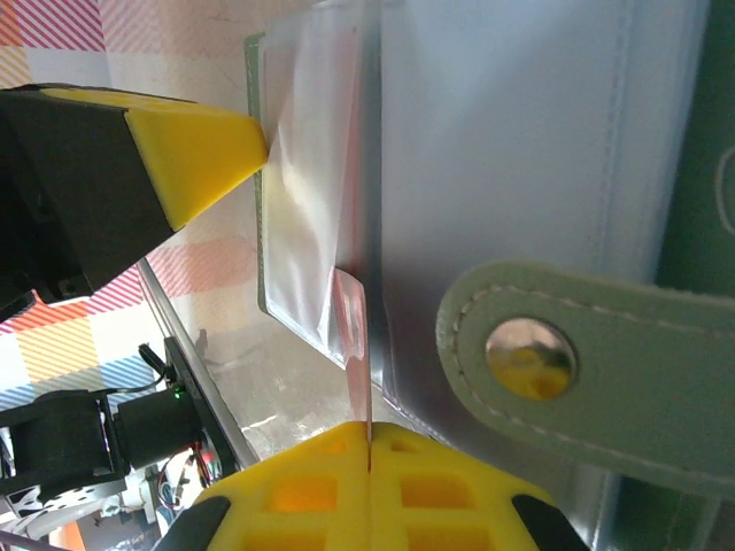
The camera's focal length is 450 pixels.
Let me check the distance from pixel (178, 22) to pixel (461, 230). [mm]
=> 233 millimetres
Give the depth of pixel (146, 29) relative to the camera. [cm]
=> 31 centimetres
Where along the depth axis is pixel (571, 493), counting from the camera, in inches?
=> 3 inches
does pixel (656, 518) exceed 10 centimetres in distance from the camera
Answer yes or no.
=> no
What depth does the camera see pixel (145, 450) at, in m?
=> 0.39 metres
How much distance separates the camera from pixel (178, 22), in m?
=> 0.24 metres
